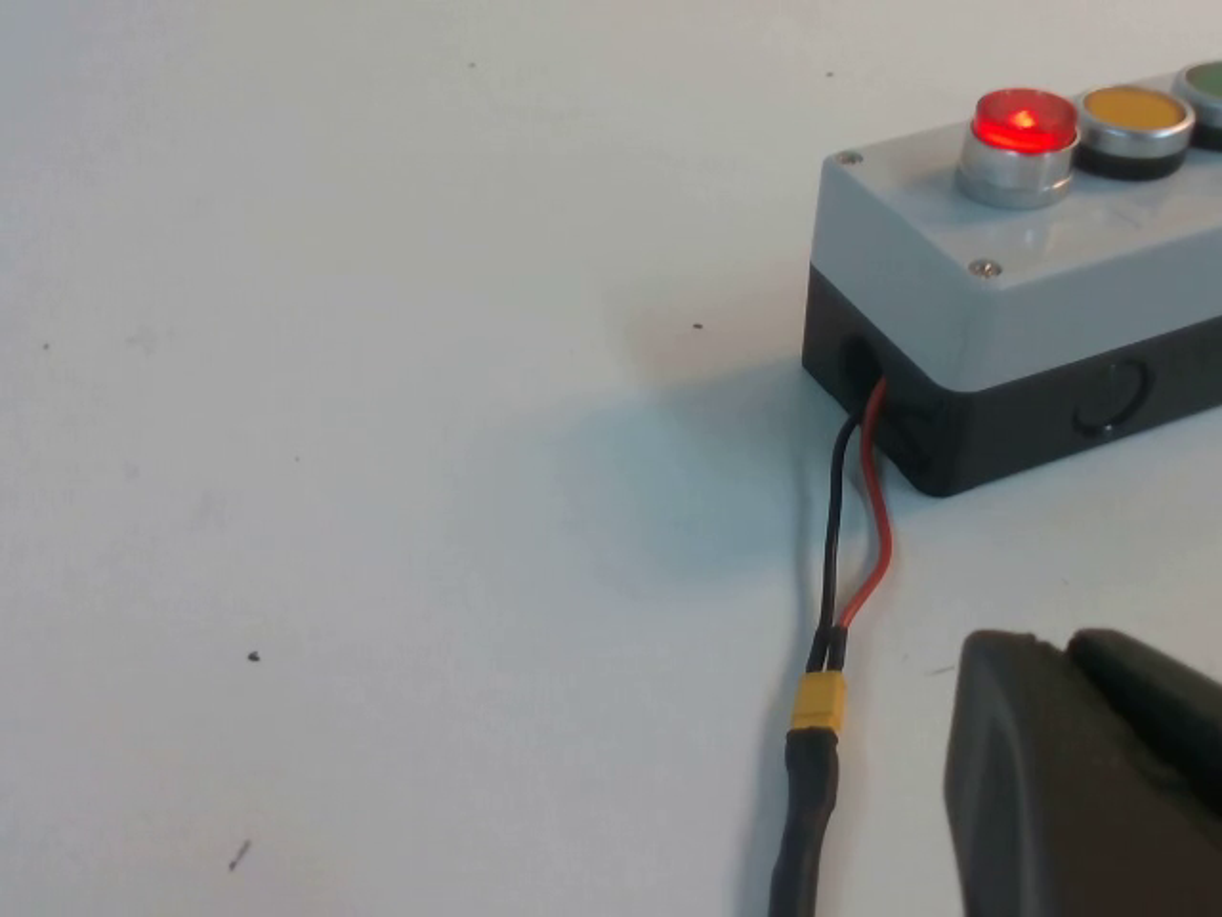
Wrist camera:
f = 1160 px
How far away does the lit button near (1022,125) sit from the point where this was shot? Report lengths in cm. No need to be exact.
The lit button near (1022,125) sits about 27 cm away.
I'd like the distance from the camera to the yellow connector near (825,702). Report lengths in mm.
Roughly 245 mm.
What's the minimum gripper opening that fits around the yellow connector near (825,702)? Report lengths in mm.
Looks like 10 mm.
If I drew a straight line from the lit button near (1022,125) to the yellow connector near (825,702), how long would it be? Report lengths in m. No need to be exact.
~0.14 m
